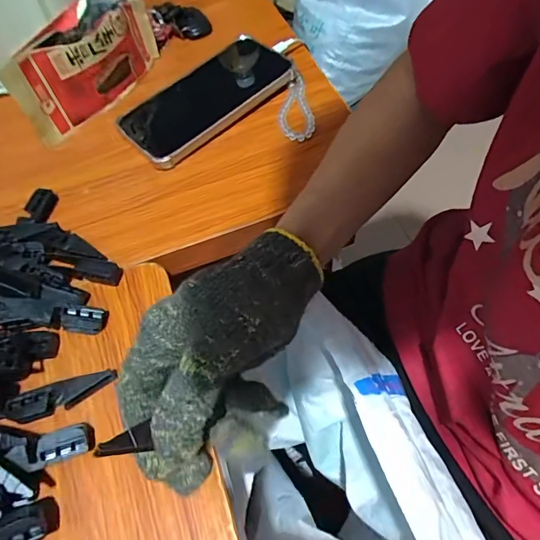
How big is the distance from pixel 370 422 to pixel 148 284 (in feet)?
0.598

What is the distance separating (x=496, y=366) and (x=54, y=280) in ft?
1.009

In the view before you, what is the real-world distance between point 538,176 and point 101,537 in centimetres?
31.9

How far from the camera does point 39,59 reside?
0.369 m

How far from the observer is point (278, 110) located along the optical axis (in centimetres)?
41.5

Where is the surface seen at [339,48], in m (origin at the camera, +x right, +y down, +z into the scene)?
(0.152, -0.484, 0.949)

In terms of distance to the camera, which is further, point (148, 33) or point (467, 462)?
point (148, 33)

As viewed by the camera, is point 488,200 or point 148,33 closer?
point 488,200

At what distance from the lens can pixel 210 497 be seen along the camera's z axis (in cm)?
24.3

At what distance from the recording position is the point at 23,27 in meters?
0.418

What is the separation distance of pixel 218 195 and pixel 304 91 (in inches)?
5.53

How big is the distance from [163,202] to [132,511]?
230mm

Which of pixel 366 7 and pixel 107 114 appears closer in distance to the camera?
pixel 107 114

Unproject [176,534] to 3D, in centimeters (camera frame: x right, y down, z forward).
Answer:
(-5.1, 14.5, 23.6)

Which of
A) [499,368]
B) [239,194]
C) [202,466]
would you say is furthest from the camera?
[239,194]

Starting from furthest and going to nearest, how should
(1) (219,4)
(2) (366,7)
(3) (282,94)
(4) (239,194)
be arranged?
(2) (366,7), (1) (219,4), (3) (282,94), (4) (239,194)

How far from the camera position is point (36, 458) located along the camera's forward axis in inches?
9.74

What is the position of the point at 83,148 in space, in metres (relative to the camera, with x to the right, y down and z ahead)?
(-0.176, -0.114, 0.408)

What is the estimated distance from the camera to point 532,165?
24.5 centimetres

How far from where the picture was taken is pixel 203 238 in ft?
1.121

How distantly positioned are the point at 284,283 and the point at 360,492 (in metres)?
0.255

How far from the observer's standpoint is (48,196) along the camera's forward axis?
0.366 metres

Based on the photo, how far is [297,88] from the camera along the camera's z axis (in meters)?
0.416
